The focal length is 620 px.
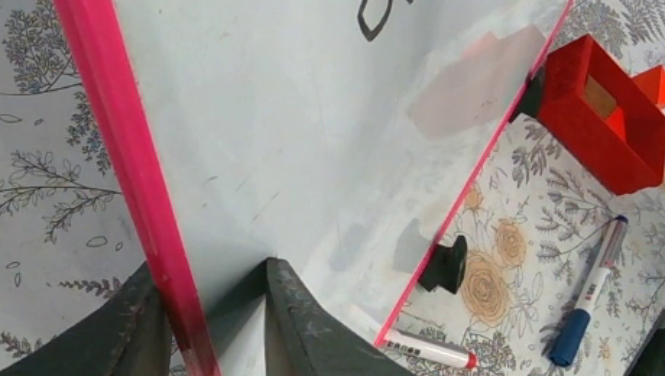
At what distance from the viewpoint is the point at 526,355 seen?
37.5 centimetres

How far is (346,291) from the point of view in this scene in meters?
0.211

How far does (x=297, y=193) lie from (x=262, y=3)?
2.04 inches

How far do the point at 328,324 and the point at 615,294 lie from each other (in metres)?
0.398

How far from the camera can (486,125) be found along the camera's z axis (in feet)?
1.131

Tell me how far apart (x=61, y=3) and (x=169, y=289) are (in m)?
0.057

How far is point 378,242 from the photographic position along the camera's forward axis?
22.8 centimetres

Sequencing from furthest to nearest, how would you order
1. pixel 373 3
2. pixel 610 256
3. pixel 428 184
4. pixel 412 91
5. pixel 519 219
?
pixel 610 256
pixel 519 219
pixel 428 184
pixel 412 91
pixel 373 3

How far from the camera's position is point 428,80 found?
215 mm

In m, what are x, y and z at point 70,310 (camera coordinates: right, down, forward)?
(-0.098, 0.046, 0.220)

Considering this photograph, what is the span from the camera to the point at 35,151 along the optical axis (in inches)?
9.00

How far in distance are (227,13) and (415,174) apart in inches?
6.12

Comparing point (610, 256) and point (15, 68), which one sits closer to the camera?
point (15, 68)

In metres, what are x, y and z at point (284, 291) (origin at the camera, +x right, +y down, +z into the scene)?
(-0.009, 0.019, 0.117)

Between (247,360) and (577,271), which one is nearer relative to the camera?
(247,360)

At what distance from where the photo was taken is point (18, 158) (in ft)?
0.734

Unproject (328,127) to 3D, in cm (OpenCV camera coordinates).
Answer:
(-0.1, -1.4, 15.0)

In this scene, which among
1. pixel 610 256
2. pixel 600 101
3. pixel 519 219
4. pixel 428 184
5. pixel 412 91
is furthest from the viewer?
pixel 600 101

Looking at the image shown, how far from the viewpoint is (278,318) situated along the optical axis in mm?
104

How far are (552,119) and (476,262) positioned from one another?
13.8 cm

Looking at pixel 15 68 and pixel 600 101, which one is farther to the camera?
pixel 600 101

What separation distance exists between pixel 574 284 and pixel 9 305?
1.131 ft

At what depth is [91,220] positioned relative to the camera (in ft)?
0.772
